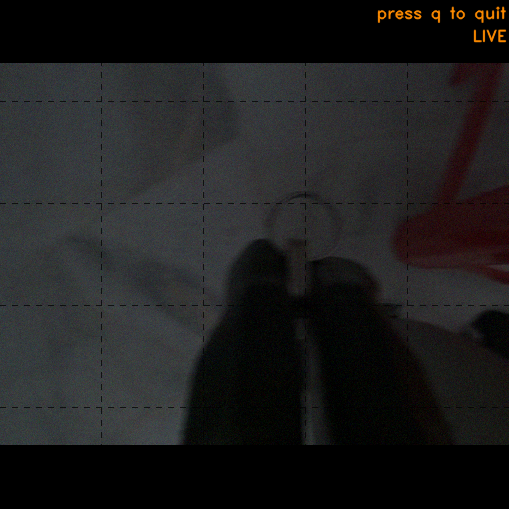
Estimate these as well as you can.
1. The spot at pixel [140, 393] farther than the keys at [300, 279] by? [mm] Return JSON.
{"answer_mm": 588}
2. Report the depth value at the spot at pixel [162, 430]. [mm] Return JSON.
{"answer_mm": 665}
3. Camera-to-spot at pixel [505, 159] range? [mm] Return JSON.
{"answer_mm": 616}
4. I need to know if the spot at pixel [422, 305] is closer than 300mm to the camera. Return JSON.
{"answer": false}
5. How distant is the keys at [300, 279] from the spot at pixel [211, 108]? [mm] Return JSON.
{"answer_mm": 626}
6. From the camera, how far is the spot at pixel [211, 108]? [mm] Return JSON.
{"answer_mm": 653}
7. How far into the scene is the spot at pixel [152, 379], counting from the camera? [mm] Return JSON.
{"answer_mm": 666}
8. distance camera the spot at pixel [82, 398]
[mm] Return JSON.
{"answer_mm": 679}
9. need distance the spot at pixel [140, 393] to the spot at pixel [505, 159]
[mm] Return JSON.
{"answer_mm": 692}
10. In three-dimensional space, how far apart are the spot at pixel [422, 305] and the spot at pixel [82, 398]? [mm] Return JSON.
{"answer_mm": 570}
